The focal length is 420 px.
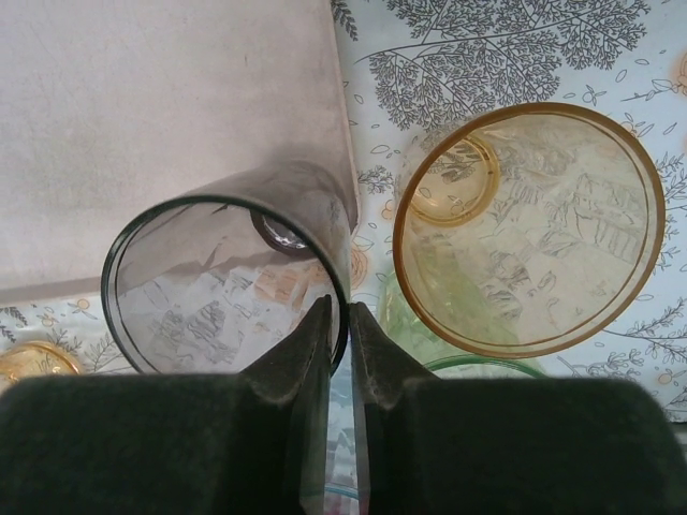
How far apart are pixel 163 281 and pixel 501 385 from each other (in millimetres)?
154

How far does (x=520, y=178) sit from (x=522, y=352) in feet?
0.494

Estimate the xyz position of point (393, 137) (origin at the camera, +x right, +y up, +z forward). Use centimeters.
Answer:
(2.9, 7.2, 25.6)

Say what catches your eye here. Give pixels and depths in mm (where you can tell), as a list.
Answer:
- yellow tumbler [537, 247]: 276 mm
- smoky grey tumbler [215, 279]

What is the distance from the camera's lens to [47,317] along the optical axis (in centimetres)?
30.6

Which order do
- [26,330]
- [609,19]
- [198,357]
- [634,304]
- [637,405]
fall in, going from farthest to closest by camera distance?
[26,330], [634,304], [609,19], [198,357], [637,405]

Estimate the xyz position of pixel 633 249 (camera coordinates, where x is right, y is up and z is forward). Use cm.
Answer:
(9.2, 0.2, 13.4)

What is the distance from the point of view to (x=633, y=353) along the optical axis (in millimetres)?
297

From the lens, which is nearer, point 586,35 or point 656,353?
point 586,35

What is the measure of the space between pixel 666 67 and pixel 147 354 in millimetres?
302

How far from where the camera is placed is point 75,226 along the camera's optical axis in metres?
0.278

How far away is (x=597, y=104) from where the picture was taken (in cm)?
24.5

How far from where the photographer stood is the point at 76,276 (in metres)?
0.290

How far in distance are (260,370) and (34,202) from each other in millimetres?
272

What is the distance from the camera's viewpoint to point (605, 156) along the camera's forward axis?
0.428 feet

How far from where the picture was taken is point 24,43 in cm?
24.3

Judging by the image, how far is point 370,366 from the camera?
86 mm

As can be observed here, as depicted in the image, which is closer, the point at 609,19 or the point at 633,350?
the point at 609,19
